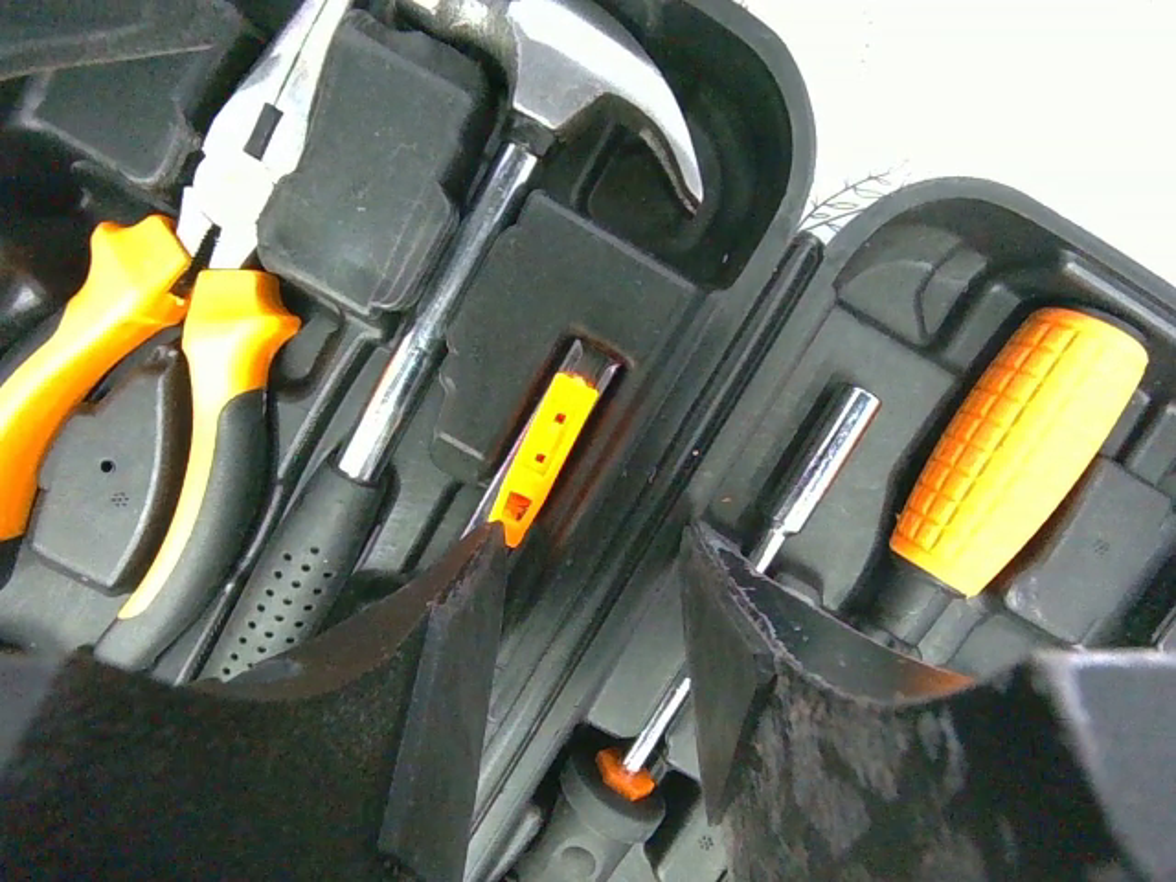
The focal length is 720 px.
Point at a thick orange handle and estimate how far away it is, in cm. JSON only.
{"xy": [1022, 441], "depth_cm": 14.6}
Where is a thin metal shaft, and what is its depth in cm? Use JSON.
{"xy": [809, 480], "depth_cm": 15.2}
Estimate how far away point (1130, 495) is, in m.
0.154
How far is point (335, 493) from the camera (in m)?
0.153
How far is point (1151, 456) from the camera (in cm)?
16.6
